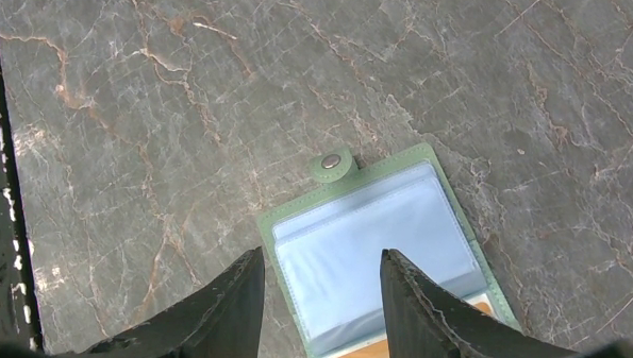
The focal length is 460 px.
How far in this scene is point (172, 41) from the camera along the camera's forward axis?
0.307m

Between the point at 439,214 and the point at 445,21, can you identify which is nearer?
the point at 439,214

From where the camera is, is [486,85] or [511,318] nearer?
[511,318]

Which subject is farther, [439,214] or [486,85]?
[486,85]

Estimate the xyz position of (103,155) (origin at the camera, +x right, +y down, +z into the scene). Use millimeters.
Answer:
(-136, -15, 299)

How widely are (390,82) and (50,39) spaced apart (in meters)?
0.243

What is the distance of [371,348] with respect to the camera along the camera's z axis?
0.223 meters

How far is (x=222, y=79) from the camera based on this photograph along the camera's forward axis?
29.1 cm

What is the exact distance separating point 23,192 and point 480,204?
0.288m

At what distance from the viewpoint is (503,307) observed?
22.0 cm

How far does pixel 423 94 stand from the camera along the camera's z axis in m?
0.259

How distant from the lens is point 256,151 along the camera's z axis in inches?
10.80

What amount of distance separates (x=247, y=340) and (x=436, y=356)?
0.053 metres

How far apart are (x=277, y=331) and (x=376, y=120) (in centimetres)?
13.0

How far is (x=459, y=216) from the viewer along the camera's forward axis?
9.29 inches

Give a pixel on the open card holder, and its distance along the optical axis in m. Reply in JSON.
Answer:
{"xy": [388, 227], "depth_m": 0.234}

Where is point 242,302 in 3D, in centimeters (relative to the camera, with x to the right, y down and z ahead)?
(-1.7, 2.8, 10.4)

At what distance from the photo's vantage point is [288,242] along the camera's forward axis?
0.809 ft
